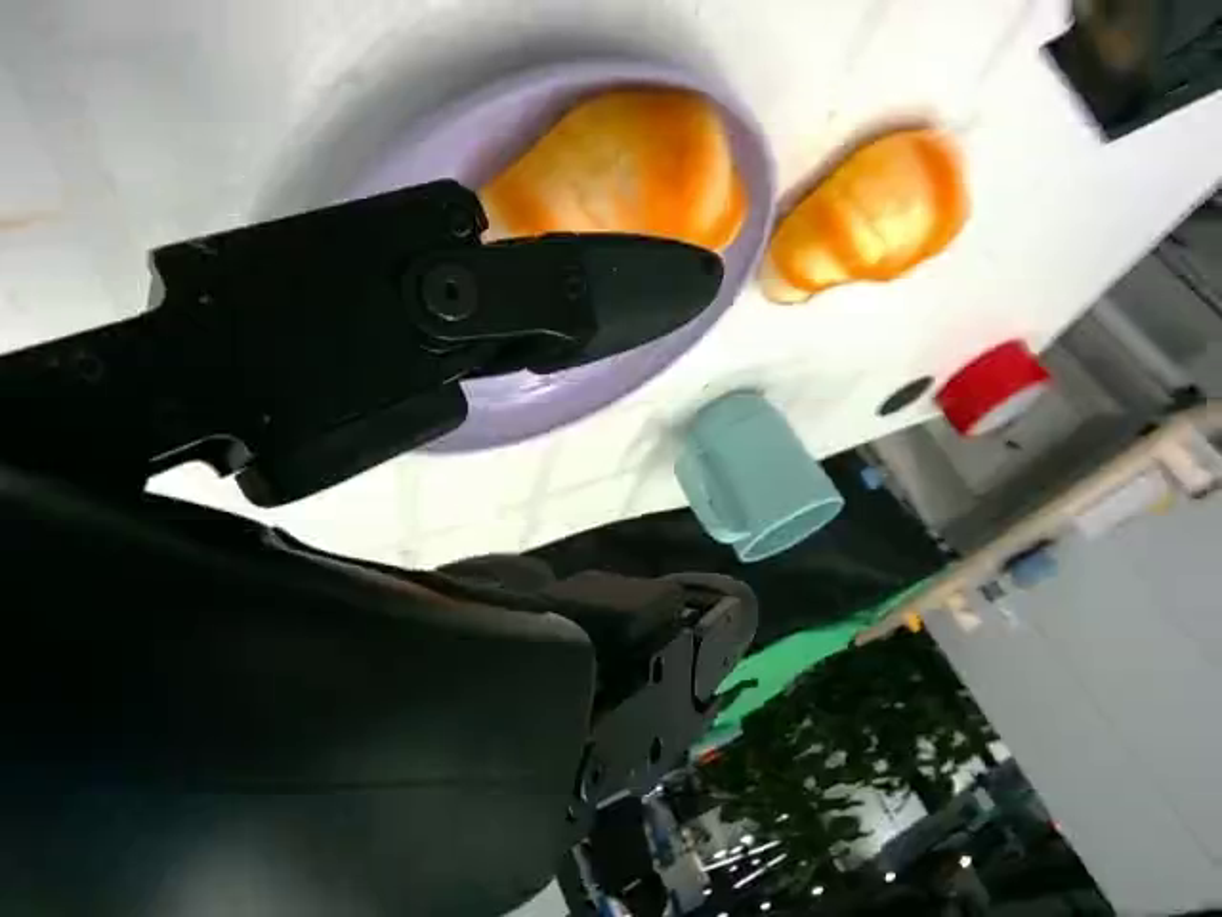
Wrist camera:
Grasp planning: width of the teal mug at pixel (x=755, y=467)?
3.7 in.
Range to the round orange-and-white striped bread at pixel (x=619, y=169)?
9.7 in.
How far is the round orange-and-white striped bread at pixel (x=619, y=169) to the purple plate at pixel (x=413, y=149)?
2.7 in.
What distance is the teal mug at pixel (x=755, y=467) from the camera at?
20.0 in.
